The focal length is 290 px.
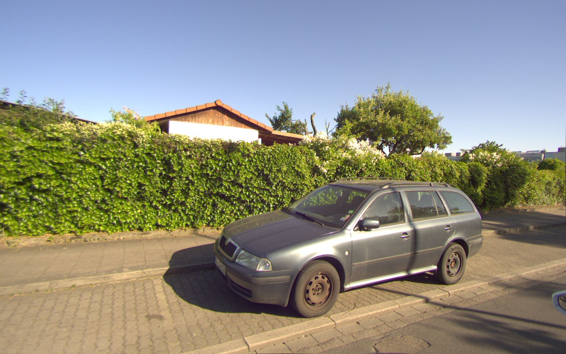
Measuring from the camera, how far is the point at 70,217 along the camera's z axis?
5.29 m

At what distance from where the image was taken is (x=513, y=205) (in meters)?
13.0

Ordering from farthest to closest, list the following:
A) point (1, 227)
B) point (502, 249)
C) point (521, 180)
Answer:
point (521, 180)
point (502, 249)
point (1, 227)

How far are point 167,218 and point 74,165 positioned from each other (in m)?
1.86

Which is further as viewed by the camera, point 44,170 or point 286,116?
point 286,116

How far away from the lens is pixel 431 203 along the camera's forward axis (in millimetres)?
4538

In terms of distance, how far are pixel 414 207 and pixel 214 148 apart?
4.10 m

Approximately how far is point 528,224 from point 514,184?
4.27m

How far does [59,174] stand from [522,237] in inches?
426

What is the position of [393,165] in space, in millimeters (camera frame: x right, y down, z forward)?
(3200, -389, 8595)

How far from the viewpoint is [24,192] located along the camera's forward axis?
4.87 meters

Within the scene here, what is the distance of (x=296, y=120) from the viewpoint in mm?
17882

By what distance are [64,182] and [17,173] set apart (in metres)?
0.63

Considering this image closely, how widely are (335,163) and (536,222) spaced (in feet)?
24.5

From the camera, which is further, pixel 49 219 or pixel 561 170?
pixel 561 170

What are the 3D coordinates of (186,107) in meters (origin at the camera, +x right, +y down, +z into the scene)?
(-3.34, -2.32, 9.83)

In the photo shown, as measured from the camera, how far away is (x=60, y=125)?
511 cm

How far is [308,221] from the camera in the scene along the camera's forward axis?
3.50m

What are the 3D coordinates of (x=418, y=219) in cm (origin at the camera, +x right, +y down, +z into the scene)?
(185, 53, 403)

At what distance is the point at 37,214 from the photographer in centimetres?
501

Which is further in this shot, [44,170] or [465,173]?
[465,173]

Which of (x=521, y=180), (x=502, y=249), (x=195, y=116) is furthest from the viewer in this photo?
(x=521, y=180)

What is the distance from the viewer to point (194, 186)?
612cm
